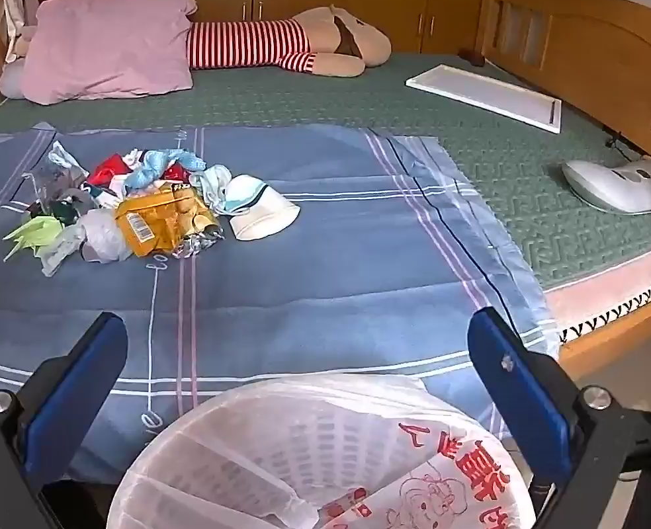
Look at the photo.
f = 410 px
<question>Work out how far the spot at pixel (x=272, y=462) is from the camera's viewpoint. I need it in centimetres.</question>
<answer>34.8 cm</answer>
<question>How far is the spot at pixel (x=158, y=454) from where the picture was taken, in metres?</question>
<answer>0.260 m</answer>
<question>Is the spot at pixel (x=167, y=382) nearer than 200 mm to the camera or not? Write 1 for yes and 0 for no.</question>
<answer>0</answer>
